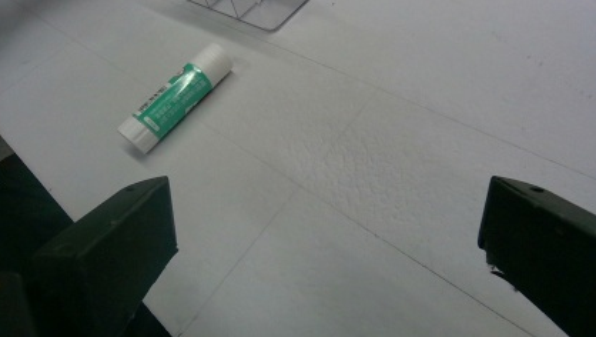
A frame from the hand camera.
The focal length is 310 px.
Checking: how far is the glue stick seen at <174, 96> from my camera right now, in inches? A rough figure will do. 9 inches
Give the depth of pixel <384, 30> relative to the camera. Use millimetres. 249 millimetres
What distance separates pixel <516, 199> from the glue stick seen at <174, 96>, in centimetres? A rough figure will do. 21 centimetres
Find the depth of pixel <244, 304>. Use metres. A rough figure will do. 0.17 metres
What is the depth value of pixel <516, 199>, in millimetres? 76 millimetres
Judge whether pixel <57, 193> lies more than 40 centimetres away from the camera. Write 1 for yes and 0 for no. 0
